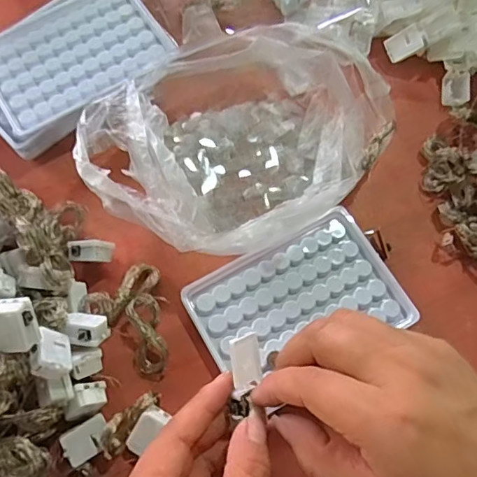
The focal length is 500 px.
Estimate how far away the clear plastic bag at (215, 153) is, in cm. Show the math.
Edge pixels: (109, 211), (373, 70)
Real span ≈ 20.8 cm
Span in pixels = √((373 − 109)² + (211 − 70)²) = 299 px
Depth = focal length × real span ÷ span in pixels = 500 × 20.8 ÷ 299 = 34.8 cm
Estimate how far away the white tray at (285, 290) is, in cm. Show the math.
Edge pixels: (209, 352), (385, 263)
Real span ≈ 13.1 cm
Span in pixels = √((385 − 209)² + (352 − 263)²) = 197 px
Depth = focal length × real span ÷ span in pixels = 500 × 13.1 ÷ 197 = 33.2 cm
